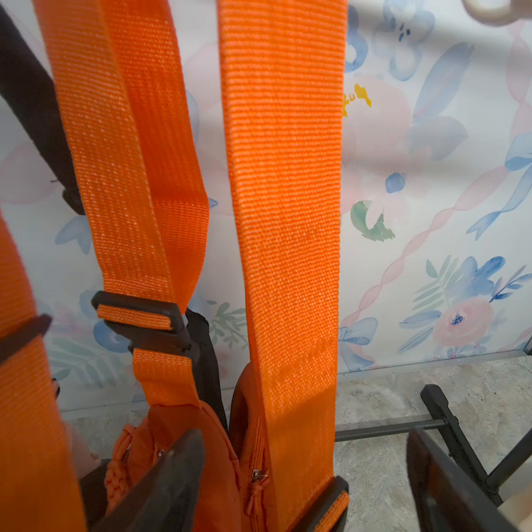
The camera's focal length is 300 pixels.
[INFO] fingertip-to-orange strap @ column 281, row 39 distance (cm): 10.7
